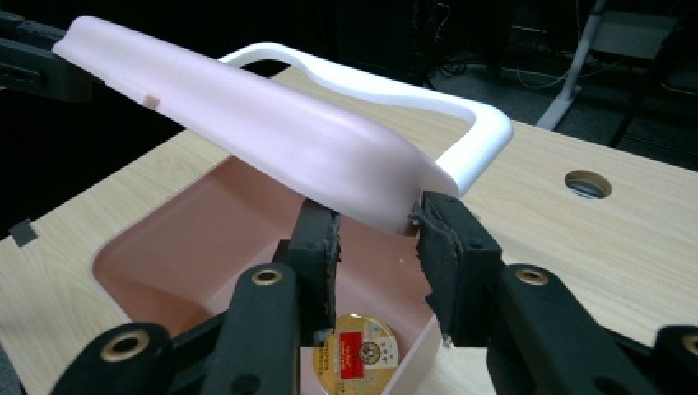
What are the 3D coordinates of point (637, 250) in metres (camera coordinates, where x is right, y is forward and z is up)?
(0.288, 0.353, -0.054)

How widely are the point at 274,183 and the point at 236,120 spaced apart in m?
0.239

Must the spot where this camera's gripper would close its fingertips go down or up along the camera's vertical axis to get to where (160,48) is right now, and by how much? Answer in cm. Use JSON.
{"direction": "up", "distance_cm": 6.0}

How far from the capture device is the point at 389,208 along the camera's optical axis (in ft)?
0.286

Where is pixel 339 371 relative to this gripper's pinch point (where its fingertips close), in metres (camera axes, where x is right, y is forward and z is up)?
(-0.015, 0.163, -0.128)

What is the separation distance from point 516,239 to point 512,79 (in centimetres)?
168.2

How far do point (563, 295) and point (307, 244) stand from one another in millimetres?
47

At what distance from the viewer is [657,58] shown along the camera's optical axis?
3.169 feet

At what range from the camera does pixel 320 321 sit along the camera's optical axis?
0.074 m

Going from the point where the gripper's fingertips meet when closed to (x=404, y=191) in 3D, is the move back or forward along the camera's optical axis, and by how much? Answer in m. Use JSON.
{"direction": "back", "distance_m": 0.023}

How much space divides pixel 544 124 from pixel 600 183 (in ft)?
3.897

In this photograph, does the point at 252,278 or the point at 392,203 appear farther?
the point at 392,203

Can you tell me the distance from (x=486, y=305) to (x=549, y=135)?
49.8cm

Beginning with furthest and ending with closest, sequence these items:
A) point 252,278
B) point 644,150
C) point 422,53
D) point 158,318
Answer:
point 422,53
point 644,150
point 158,318
point 252,278

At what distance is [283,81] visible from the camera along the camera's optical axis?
670 millimetres

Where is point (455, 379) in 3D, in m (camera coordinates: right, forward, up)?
(0.086, 0.287, -0.147)

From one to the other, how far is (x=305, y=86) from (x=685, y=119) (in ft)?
5.457

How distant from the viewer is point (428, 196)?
9.5cm

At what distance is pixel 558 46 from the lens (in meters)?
1.833

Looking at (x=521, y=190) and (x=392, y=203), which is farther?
(x=521, y=190)

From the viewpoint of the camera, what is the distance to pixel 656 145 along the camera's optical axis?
1.350 metres

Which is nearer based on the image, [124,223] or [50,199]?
[124,223]

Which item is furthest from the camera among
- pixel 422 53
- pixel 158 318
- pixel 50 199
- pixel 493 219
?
pixel 422 53

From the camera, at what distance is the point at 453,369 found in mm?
292

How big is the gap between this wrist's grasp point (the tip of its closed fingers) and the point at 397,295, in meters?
0.229

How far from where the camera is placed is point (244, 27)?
4.674ft

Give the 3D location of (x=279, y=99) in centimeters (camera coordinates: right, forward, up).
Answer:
(-1.7, 8.8, 2.4)
